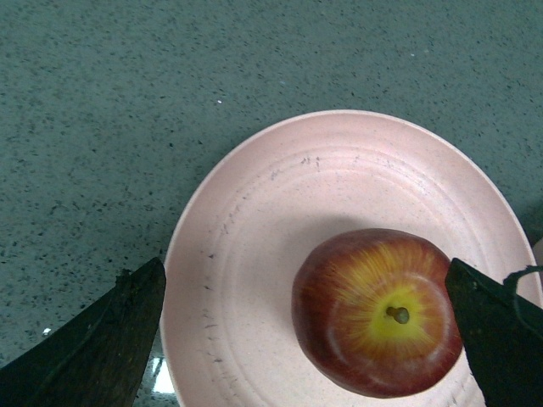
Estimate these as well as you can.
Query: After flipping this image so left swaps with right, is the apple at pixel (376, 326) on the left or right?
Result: Left
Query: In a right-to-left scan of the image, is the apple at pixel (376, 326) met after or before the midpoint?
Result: Before
